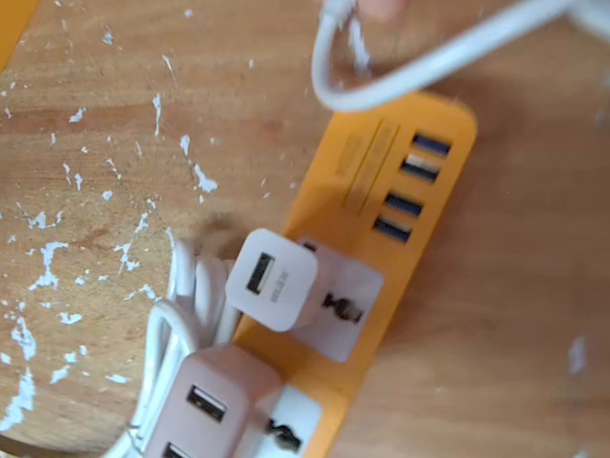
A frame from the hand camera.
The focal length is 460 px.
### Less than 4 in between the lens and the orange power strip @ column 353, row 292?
No.

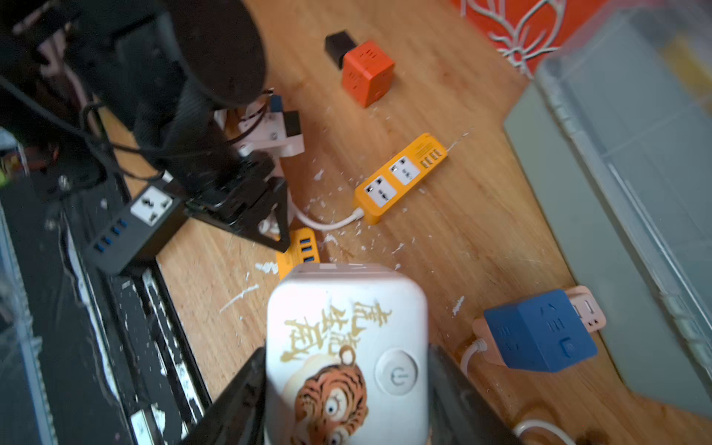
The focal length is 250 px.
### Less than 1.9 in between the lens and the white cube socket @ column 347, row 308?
No.

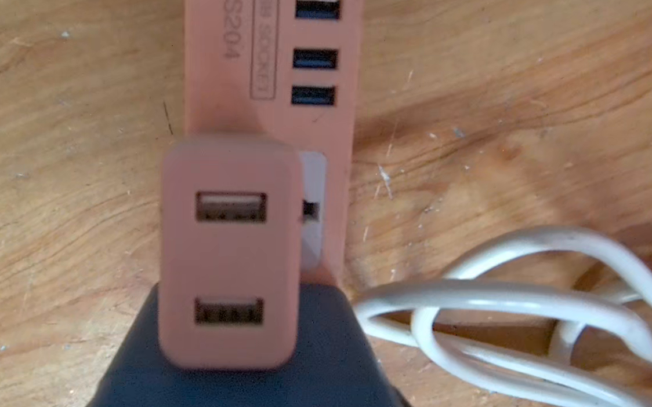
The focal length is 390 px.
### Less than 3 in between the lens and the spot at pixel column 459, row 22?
No.

